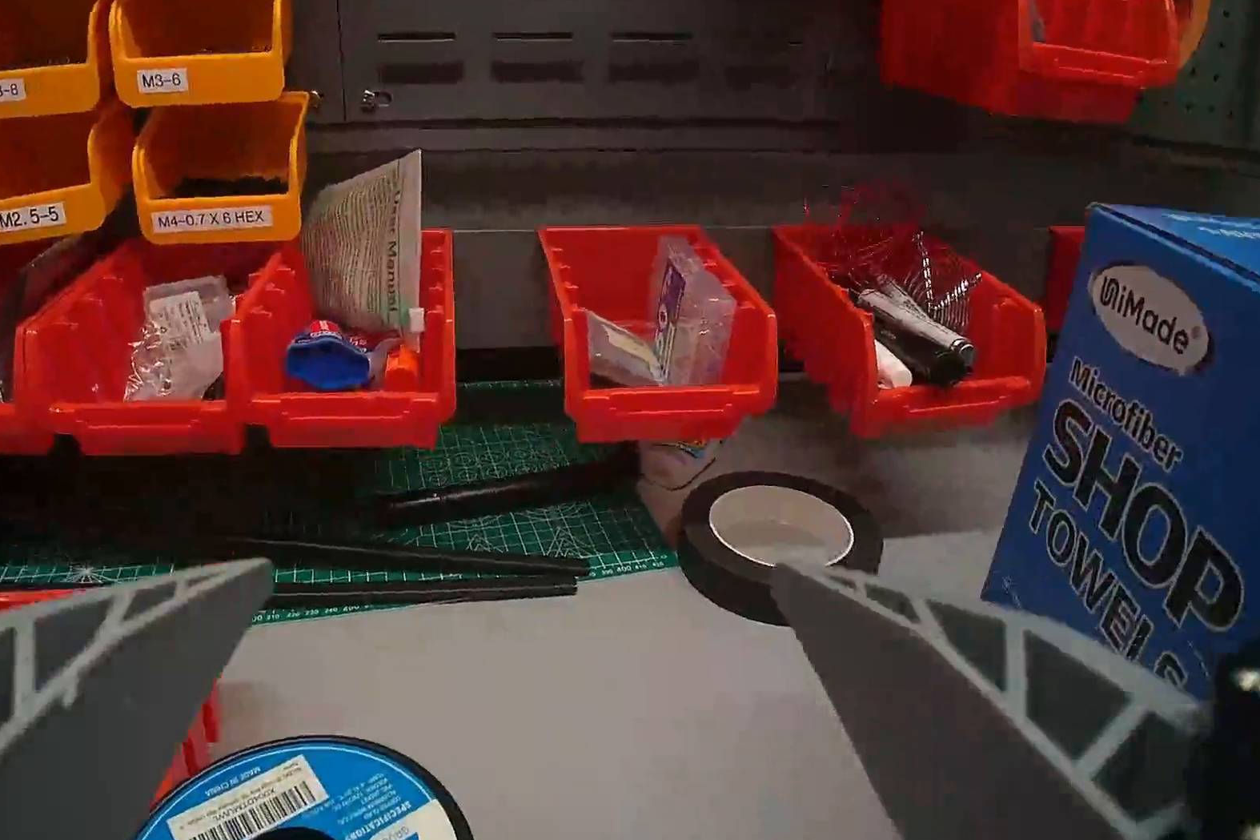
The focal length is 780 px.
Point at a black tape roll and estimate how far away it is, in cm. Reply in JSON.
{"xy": [773, 515], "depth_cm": 44.4}
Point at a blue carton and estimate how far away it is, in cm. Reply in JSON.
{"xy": [1207, 432], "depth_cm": 16.5}
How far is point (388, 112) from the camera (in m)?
0.486
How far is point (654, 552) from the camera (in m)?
0.443
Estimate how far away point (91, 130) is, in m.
0.424
